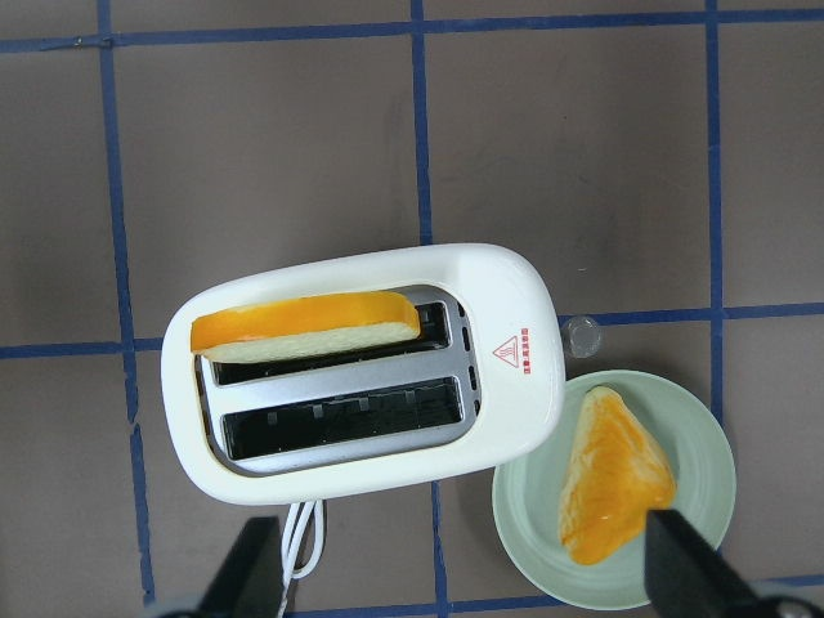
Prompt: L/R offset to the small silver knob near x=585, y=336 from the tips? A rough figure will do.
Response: right 9 cm

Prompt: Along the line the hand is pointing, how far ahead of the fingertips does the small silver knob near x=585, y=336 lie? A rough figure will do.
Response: 19 cm

